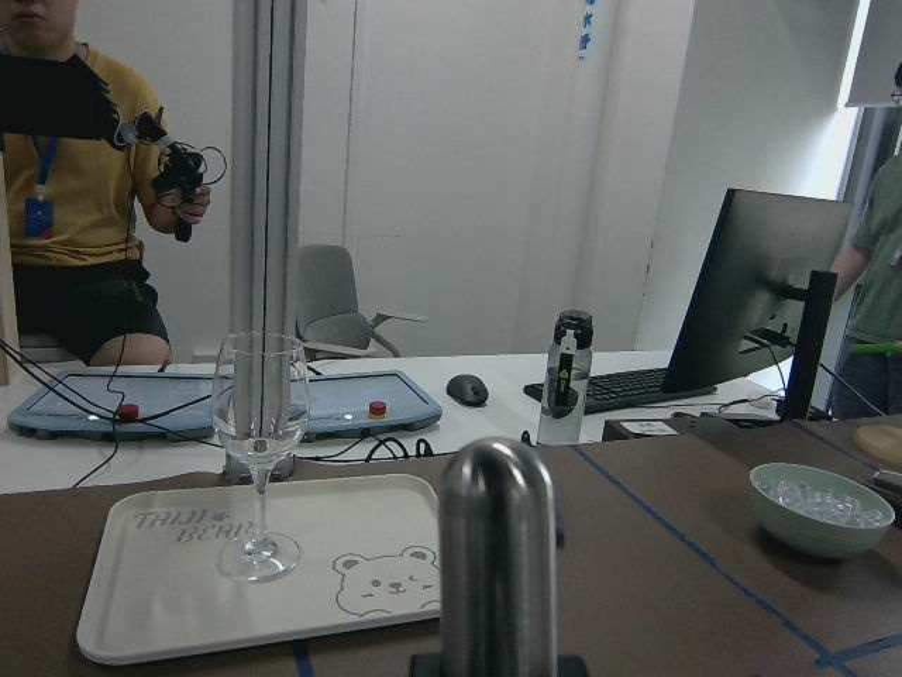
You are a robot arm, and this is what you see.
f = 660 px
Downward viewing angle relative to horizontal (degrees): 15
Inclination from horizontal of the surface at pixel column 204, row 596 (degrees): 0
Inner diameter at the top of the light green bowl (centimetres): 13
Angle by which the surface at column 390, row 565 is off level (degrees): 0
